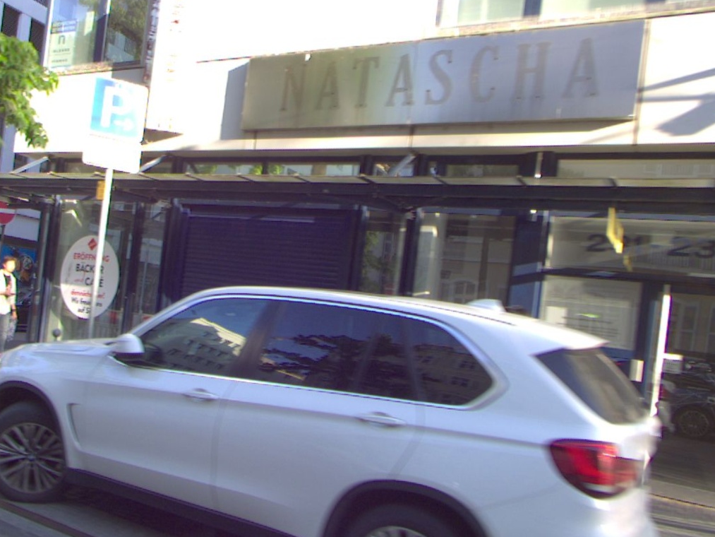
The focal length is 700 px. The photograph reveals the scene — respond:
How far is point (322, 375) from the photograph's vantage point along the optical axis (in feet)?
12.5

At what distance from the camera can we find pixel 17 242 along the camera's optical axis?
84.0ft

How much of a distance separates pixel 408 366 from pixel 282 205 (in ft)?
22.1

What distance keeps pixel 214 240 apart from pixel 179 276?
2.64 feet

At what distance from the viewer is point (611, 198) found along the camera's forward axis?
7123 mm

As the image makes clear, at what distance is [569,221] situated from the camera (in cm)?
970

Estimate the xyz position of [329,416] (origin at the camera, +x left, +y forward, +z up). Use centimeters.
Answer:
(15, 371, -76)

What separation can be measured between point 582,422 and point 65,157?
35.7 feet

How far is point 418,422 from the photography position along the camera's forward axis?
356 centimetres

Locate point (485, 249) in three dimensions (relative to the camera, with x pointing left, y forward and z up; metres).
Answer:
(-2.11, 12.36, 0.28)

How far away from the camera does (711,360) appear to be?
56.8 ft

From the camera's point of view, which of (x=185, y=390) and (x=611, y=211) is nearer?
(x=185, y=390)

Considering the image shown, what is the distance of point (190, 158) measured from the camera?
11.0 m

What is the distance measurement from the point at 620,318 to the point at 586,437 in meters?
5.29

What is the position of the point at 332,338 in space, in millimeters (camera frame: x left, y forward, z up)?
(150, 3922, -377)

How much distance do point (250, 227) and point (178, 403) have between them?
6588 millimetres

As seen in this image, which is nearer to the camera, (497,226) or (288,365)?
(288,365)

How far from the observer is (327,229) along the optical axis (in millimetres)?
9995

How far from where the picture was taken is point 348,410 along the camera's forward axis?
12.1 feet

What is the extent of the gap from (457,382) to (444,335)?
247 millimetres

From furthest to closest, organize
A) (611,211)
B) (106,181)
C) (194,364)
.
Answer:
(106,181) > (611,211) > (194,364)

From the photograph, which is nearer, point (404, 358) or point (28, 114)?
point (404, 358)

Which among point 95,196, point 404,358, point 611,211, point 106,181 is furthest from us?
point 95,196
